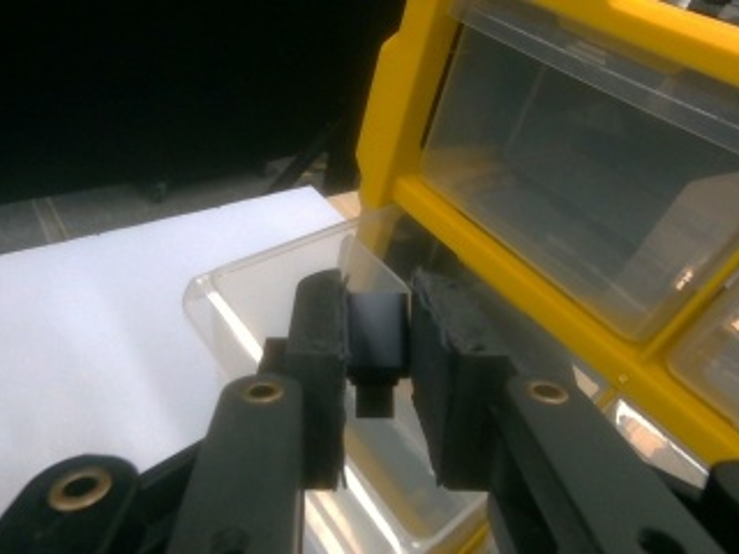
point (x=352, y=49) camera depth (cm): 154.7
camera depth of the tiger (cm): no tiger visible
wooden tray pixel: not visible
